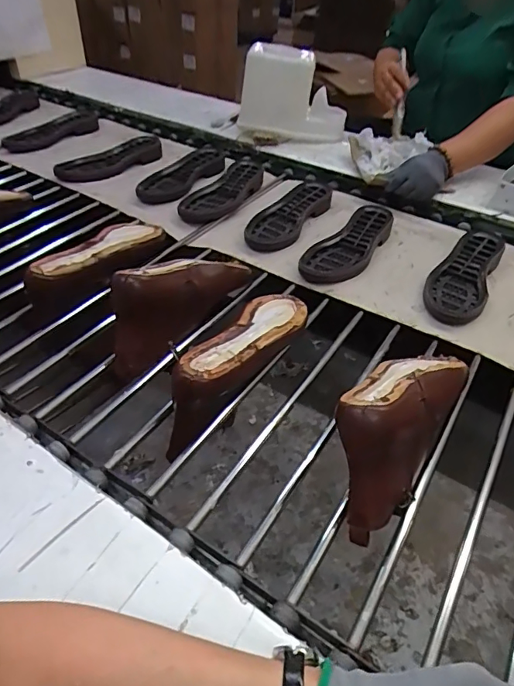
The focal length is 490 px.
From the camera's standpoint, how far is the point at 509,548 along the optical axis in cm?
64.0

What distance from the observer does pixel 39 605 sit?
0.978 feet

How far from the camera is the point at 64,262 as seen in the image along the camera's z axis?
691 millimetres

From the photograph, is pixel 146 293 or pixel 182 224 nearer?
pixel 146 293

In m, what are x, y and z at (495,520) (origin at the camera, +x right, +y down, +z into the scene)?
(0.330, 0.247, 0.681)

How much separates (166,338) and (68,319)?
175 mm

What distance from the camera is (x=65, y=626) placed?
28.4 cm

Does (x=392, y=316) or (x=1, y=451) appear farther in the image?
(x=392, y=316)

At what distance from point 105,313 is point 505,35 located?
1076mm

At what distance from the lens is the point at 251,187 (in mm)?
1069

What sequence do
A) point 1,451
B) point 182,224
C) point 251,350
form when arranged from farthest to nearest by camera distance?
point 182,224 > point 251,350 > point 1,451

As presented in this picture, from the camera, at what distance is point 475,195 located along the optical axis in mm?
1042

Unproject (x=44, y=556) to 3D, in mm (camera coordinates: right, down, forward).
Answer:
(-178, 178, 410)

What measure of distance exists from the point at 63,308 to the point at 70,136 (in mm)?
786

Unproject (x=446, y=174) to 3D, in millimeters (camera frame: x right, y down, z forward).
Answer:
(402, -358, 1043)

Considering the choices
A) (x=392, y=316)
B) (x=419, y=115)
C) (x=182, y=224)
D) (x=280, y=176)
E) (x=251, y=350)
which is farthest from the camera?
(x=419, y=115)

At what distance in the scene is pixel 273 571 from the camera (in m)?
0.602

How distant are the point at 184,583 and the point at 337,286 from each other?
1.723ft

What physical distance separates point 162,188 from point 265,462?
0.626 meters

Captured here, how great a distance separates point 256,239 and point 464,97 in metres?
0.723

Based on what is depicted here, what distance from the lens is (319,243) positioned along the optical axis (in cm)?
86.8

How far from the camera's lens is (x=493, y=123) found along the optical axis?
1062 millimetres

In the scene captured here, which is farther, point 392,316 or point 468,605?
point 392,316
